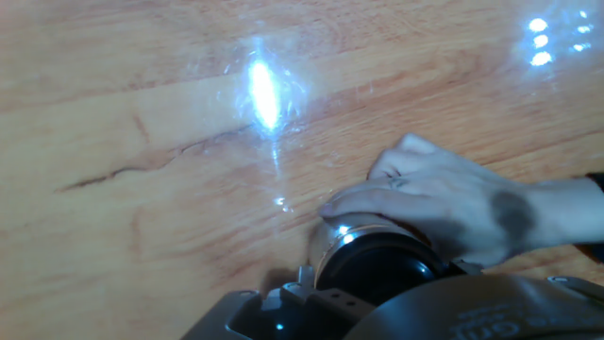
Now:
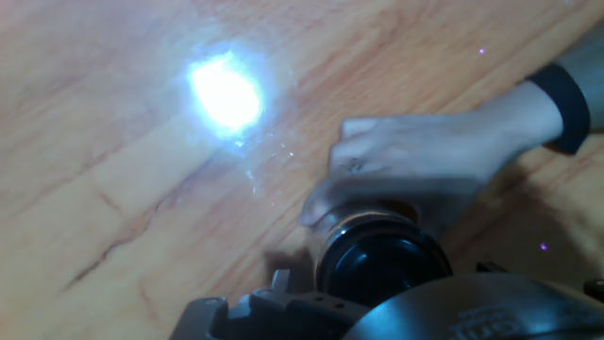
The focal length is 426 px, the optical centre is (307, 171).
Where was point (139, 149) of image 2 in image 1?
[188, 90]
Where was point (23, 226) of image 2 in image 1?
[51, 118]
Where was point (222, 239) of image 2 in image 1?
[230, 205]
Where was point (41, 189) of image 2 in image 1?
[82, 91]
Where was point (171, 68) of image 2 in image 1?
[248, 27]
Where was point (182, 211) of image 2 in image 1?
[204, 163]
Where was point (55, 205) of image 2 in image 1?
[89, 111]
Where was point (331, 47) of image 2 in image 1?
[403, 66]
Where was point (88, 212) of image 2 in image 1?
[116, 130]
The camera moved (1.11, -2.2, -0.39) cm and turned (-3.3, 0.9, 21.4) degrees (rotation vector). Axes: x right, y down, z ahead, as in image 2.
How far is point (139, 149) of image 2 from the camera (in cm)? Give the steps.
Same point in image 1: (188, 90)
Lens distortion: small
Without the rotation = (188, 90) rotated by (3.3, -0.9, -21.4) degrees = (153, 116)
Shift in y = 116 − 149 = -33 px
Pixels from centre = 116 − 171 = -55 px
Depth = (focal length × move down − pixels from centre × move ahead) ÷ shift = (426 × (-2.2) − (-55) × (-0.39)) ÷ (-33) = (-937.2 − 21.45) ÷ (-33) = -958.65 ÷ (-33) = 29.1 cm
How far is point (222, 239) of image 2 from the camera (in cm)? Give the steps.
Same point in image 1: (230, 205)
Lens distortion: small
Without the rotation = (230, 205) rotated by (3.3, -0.9, -21.4) degrees = (237, 208)
Shift in y = 208 − 239 = -31 px
Pixels from centre = 208 − 171 = 37 px
Depth = (focal length × move down − pixels from centre × move ahead) ÷ shift = (426 × (-2.2) − 37 × (-0.39)) ÷ (-31) = (-937.2 − (-14.43)) ÷ (-31) = -922.77 ÷ (-31) = 29.8 cm
